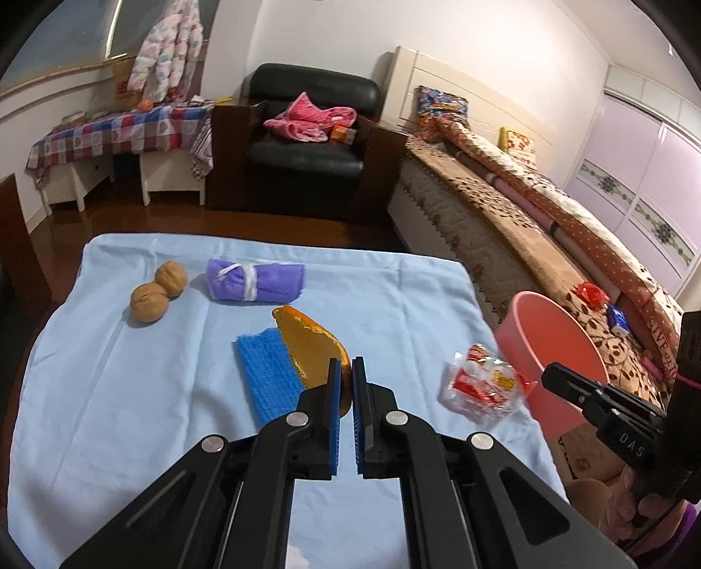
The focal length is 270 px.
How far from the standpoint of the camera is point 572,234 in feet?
2.106

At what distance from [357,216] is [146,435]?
1.363 meters

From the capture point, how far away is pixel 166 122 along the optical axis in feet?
2.885

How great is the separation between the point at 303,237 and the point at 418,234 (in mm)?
517

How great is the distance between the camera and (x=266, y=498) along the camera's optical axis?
4.0 cm

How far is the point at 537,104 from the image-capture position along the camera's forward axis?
1.587 m

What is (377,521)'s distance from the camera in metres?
0.138

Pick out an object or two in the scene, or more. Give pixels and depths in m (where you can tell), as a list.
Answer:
- bed [548, 227]: 0.751 m
- bin [553, 325]: 0.375 m
- orange peel [311, 345]: 0.137 m
- rolled purple cloth [253, 286]: 0.247 m
- blue foam net [267, 376]
- wrapper [482, 385]: 0.227 m

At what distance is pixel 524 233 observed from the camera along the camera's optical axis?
2.195 ft

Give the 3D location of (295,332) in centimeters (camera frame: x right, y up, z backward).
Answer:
(-2.9, -2.5, -14.1)

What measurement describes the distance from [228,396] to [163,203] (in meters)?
1.495

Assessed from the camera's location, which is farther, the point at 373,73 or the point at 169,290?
the point at 373,73

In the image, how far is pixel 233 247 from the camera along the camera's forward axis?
292mm

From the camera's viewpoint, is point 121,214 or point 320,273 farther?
point 121,214

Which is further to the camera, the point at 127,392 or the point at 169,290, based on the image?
the point at 169,290

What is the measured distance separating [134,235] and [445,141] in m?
1.604

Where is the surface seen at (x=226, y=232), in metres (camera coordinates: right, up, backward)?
(-0.565, 0.241, -1.145)

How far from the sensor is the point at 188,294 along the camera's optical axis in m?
0.241
